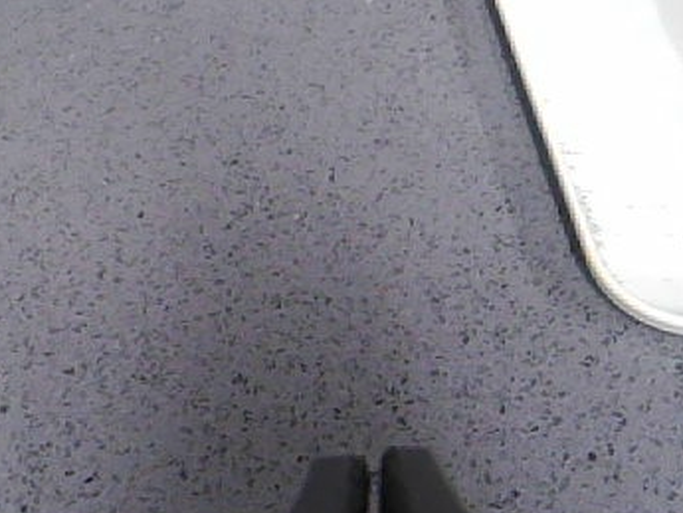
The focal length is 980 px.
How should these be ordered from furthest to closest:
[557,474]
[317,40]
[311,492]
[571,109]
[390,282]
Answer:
[317,40] → [571,109] → [390,282] → [557,474] → [311,492]

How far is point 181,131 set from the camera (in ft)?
1.195

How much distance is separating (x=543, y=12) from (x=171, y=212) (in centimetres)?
16.2

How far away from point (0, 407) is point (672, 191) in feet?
0.746

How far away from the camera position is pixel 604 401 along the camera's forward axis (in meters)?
0.288

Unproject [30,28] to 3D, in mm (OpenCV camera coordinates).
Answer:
(-126, -93, 403)

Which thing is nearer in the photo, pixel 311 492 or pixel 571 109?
pixel 311 492

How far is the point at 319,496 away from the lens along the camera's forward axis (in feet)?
0.339

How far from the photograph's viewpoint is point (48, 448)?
0.973ft

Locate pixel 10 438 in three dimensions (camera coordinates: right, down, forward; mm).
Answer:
(-100, 55, 300)

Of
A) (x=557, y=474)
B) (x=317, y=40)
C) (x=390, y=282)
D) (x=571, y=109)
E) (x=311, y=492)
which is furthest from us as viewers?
(x=317, y=40)

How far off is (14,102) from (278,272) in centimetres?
13.5

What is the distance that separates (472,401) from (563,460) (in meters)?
0.032

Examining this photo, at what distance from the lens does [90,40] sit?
396 mm

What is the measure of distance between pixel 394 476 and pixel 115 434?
0.669ft

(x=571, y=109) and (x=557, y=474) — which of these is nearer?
(x=557, y=474)

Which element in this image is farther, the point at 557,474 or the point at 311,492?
the point at 557,474

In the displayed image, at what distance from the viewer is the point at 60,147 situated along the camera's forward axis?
14.36 inches

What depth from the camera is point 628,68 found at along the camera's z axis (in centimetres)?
35.8

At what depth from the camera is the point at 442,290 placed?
315 millimetres

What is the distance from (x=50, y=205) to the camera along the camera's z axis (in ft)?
1.147

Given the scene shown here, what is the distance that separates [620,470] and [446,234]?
96 mm

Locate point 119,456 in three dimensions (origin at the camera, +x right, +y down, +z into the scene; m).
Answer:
(-0.066, 0.060, 0.292)
